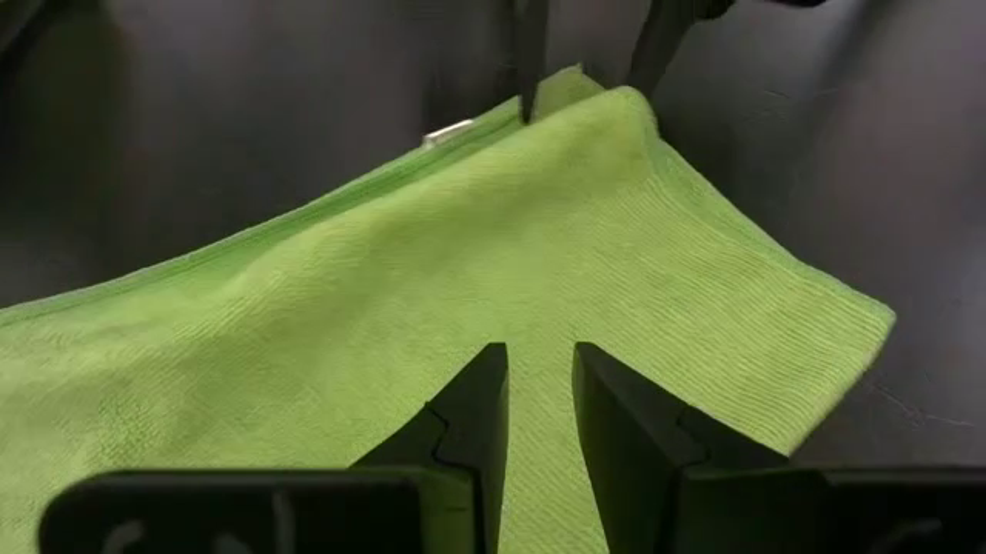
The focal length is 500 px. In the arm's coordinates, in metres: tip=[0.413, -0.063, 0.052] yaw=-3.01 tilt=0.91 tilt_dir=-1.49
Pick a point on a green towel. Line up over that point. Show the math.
Green towel: at (539, 237)
Where the gripper would land: (517, 440)
Offset right in the picture ≈ 0.009 m
Offset up in the picture ≈ 0.075 m
Picture right, in the arm's axes = (cos(yaw), sin(yaw)) = (cos(-3.01), sin(-3.01)) = (-0.991, -0.131)
Picture up, in the arm's axes = (-sin(yaw), cos(yaw)) = (0.131, -0.991)
Move = offset right * picture right + offset up * picture up = 0.009 * (-0.991, -0.131) + 0.075 * (0.131, -0.991) = (0.001, -0.076) m
Goal = tip + move = (0.413, -0.063) + (0.001, -0.076) = (0.414, -0.139) m
Length of the move = sqrt(0.001^2 + (-0.076)^2) = 0.076 m
Lined up before the move (within 0.02 m)? 0.076 >= 0.02, so no
